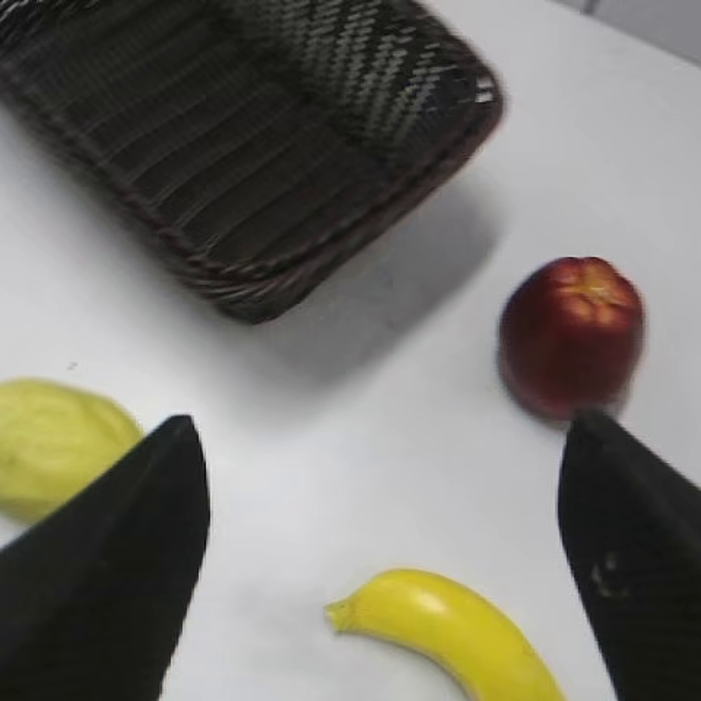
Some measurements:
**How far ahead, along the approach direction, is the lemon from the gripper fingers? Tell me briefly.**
5.7 in along the approach axis.

